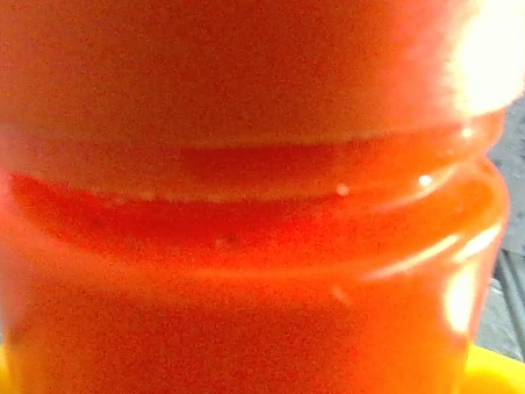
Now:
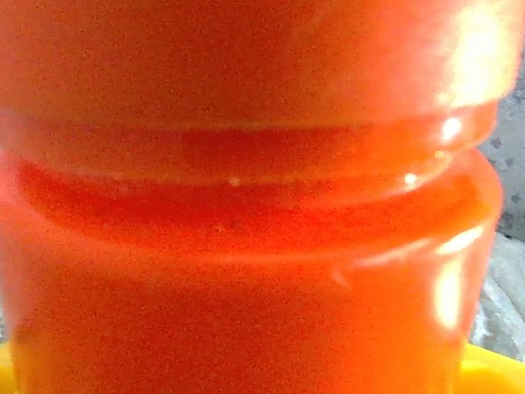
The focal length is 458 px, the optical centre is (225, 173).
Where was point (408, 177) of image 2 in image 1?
moved
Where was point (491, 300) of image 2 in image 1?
hidden
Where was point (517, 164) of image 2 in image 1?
hidden
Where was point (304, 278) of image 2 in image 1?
moved
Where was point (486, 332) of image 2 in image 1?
hidden
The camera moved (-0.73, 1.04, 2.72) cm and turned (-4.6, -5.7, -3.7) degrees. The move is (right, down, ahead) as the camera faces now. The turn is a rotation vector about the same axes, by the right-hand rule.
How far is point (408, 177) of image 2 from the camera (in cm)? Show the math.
Same point in image 1: it moved, so can't triangulate
Depth by eye: about 5.1 cm
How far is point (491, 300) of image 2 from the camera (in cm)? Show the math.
Same point in image 1: hidden, so can't triangulate
Depth by eye: about 47.2 cm
